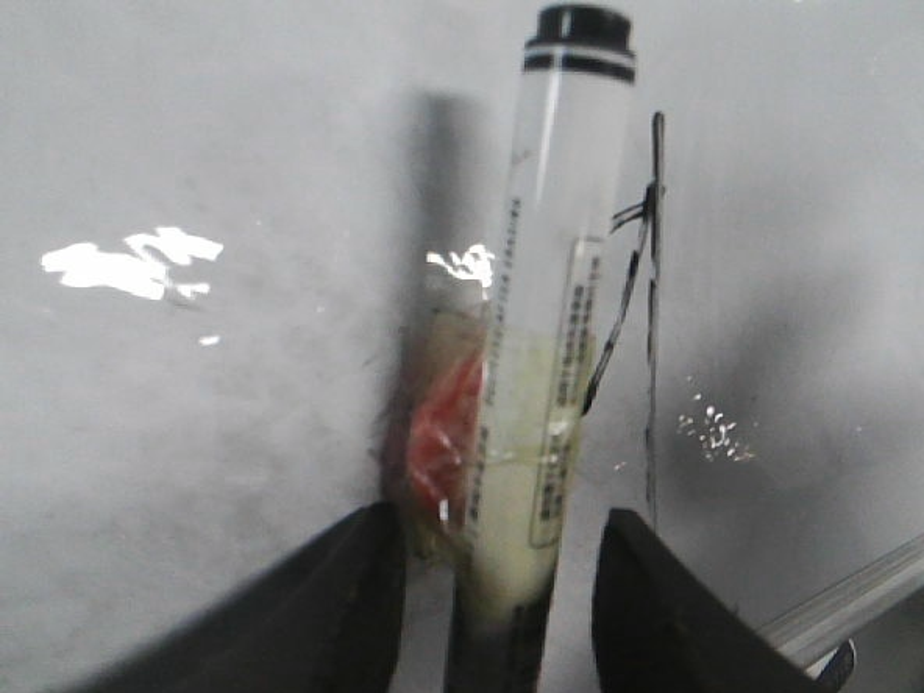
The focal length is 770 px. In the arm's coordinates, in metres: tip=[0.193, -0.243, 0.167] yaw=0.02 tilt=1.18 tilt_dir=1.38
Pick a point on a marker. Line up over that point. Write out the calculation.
Marker: pixel (578, 81)
Going straight down, the gripper lands at: (497, 562)
Offset right in the image: about -0.021 m, ignoring height (the point only appears right of the landing spot because of the viewpoint)
Offset up in the image: about 0.034 m
Image right, in the arm's axes = (cos(yaw), sin(yaw)) = (cos(0.02), sin(0.02)) = (1.000, 0.020)
Image up, in the arm's axes = (-sin(yaw), cos(yaw)) = (-0.020, 1.000)
Move = offset right * image right + offset up * image up = -0.021 * (1.000, 0.020) + 0.034 * (-0.020, 1.000) = (-0.022, 0.034) m
New position = tip + move = (0.193, -0.243) + (-0.022, 0.034) = (0.171, -0.209) m
Distance to move = sqrt((-0.022)^2 + 0.034^2) = 0.040 m
Already lined up (within 0.02 m)? 0.040 >= 0.02, so no
